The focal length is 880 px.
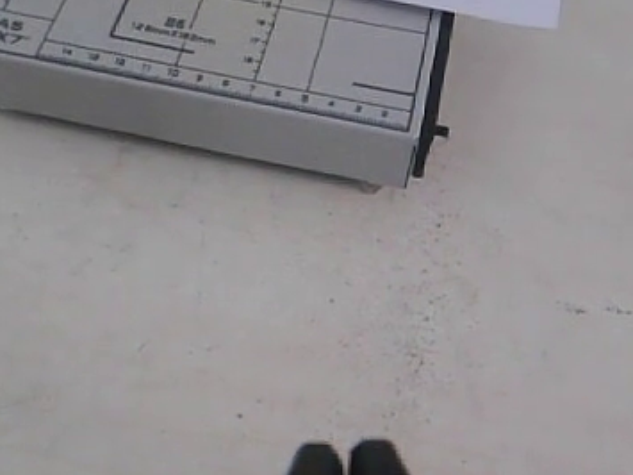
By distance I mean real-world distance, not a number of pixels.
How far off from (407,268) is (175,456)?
0.364ft

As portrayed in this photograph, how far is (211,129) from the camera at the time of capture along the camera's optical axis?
1.127 ft

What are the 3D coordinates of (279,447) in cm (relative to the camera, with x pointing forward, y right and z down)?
(29.5, -1.3, 7.1)

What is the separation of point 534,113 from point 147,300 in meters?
0.184

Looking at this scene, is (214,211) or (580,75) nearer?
(214,211)

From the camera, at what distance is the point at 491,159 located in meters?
0.367

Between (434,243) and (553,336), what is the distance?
58mm

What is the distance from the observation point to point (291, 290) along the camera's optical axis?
1.080ft

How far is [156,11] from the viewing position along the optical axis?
0.351 m

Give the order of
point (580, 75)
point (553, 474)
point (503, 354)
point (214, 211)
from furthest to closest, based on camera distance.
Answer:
point (580, 75) > point (214, 211) > point (503, 354) > point (553, 474)

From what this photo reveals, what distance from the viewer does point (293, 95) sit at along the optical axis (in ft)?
1.083

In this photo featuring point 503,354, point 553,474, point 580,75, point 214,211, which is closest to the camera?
point 553,474

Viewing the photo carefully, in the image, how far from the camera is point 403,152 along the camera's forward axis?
329 mm

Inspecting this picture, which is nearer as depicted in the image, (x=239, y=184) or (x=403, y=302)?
(x=403, y=302)

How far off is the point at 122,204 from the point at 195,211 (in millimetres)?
28

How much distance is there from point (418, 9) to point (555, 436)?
175 mm

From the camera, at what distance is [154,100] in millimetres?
337

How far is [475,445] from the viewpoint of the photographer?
0.978 feet

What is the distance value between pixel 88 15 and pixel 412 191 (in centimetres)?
14.4

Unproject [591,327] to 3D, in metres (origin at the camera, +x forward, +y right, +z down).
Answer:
(0.325, 0.103, 0.034)

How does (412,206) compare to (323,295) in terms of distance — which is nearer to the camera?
(323,295)

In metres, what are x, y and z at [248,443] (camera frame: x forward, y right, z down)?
(0.296, -0.023, 0.070)

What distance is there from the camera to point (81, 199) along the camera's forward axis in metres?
0.348
